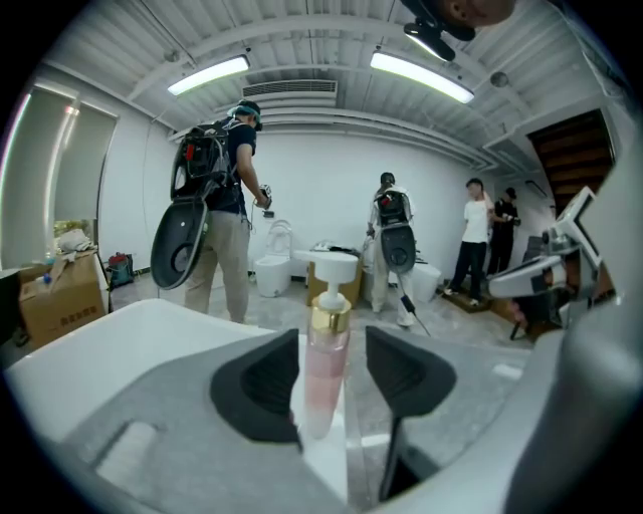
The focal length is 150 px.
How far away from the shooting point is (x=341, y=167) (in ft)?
6.492

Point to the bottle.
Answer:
[323,374]

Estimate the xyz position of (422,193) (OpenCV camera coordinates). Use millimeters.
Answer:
(1523, -994, 2019)

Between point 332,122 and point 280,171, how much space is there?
41.18 inches

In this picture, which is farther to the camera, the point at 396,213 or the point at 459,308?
the point at 459,308

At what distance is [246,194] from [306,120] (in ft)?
4.436

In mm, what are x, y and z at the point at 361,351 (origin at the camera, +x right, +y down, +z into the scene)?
(262, 680, 965)

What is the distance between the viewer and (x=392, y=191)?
1.276 metres

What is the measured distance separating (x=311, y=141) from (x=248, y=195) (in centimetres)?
124.2

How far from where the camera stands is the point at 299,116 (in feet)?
5.142

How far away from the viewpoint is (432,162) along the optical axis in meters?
1.921

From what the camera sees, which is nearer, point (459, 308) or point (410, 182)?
point (459, 308)

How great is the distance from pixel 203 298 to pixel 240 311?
26.2cm

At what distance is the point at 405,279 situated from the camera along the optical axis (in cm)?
126.7

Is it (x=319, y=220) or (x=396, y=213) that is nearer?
(x=396, y=213)

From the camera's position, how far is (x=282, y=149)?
6.350ft

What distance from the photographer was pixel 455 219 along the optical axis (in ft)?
6.791

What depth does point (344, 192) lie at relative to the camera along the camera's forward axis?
204.1 cm
